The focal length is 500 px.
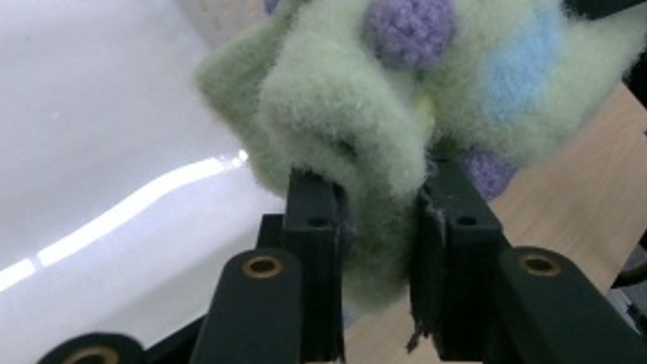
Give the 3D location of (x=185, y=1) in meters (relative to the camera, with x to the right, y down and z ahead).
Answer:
(-0.085, -0.112, 0.299)

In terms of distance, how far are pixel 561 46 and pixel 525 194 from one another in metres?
0.297

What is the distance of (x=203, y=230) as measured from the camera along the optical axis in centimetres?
25.3

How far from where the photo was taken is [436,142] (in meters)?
0.098

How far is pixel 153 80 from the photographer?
277 mm

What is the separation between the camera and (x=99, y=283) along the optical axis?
22.2cm

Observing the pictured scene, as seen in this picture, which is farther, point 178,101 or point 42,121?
point 178,101

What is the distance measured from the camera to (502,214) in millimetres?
353

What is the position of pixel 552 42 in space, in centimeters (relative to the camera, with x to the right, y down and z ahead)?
(4.6, -2.8, 9.6)

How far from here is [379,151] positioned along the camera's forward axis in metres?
0.081

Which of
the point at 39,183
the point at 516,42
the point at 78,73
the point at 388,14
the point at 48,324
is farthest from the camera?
the point at 78,73

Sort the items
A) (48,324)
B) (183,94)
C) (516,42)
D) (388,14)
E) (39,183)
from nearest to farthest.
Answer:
1. (388,14)
2. (516,42)
3. (48,324)
4. (39,183)
5. (183,94)

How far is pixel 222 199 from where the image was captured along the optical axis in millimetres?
265

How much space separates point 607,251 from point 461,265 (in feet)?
1.244

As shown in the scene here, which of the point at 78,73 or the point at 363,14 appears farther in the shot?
the point at 78,73

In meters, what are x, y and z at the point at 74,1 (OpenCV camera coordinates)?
(-0.142, -0.103, 0.276)

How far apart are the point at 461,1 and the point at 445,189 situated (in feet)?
0.134

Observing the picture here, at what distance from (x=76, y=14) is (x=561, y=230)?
14.15 inches

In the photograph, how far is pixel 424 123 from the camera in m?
0.093

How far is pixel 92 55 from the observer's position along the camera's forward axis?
26.7 cm

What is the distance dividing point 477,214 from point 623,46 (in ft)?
0.274

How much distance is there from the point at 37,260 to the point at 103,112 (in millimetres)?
82

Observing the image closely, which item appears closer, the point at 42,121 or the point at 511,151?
the point at 511,151
